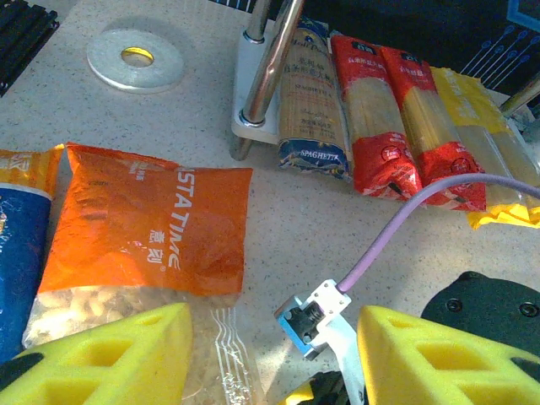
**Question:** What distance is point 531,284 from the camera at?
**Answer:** ~18.4 inches

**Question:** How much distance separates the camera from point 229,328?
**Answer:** ~11.0 inches

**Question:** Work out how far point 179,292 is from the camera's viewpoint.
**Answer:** ~10.2 inches

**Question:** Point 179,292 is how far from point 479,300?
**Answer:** ~8.0 inches

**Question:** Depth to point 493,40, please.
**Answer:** ~28.1 inches

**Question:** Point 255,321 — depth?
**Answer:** ~12.4 inches

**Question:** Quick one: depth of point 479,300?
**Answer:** ~5.7 inches

